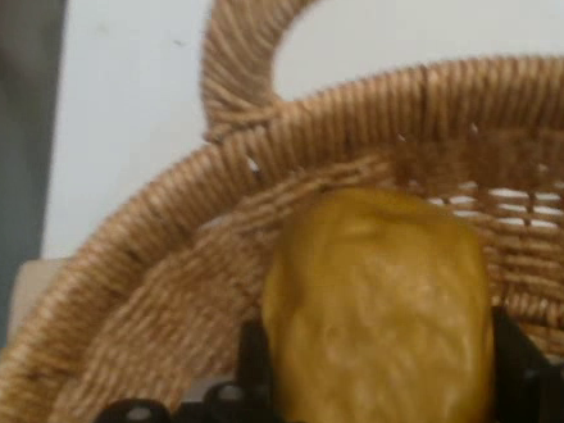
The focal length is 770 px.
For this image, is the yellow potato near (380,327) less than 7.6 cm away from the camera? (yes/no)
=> no
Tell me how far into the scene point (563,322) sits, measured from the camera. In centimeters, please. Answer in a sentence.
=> I'd say 22.7 cm.
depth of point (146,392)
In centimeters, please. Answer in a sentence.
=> It's roughly 22.8 cm from the lens.
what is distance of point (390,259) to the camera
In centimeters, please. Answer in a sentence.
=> I'd estimate 16.5 cm.
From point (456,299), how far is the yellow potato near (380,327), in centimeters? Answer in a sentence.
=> It comes to 1.7 cm.
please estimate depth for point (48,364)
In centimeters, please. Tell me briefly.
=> Roughly 20.0 cm.
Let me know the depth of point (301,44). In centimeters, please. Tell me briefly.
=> Somewhere near 30.2 cm.
